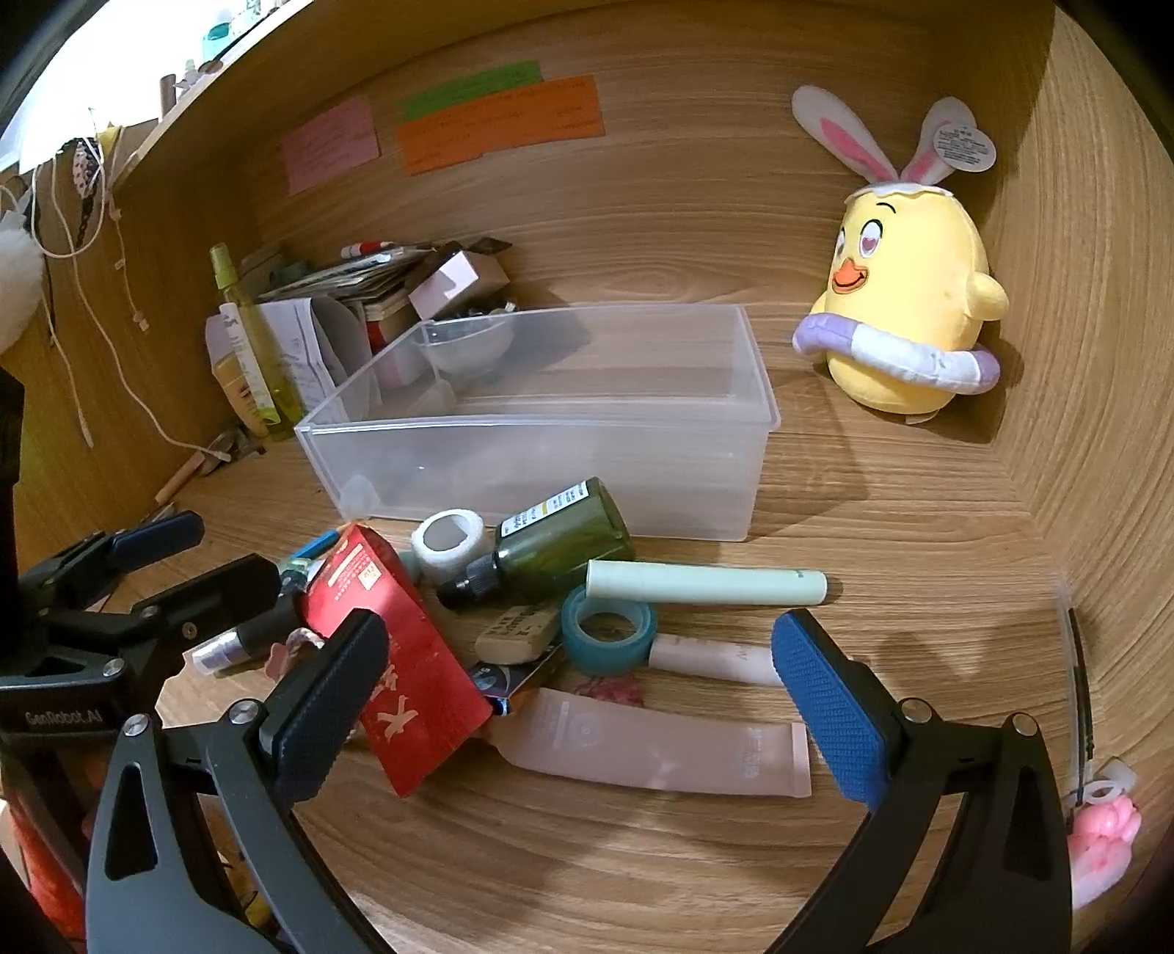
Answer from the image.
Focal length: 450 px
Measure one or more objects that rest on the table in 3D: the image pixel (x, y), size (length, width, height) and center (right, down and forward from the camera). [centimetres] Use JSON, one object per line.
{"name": "teal tape roll", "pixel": [593, 657], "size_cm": [3.7, 3.3, 2.1], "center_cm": [0.9, 6.5, 17.9]}
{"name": "beige eraser", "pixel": [522, 634], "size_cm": [3.4, 2.4, 2.6], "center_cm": [-2.5, 6.8, 17.8]}
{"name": "green bottle", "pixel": [543, 552], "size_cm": [8.8, 2.3, 5.0], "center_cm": [-2.6, 4.0, 19.3]}

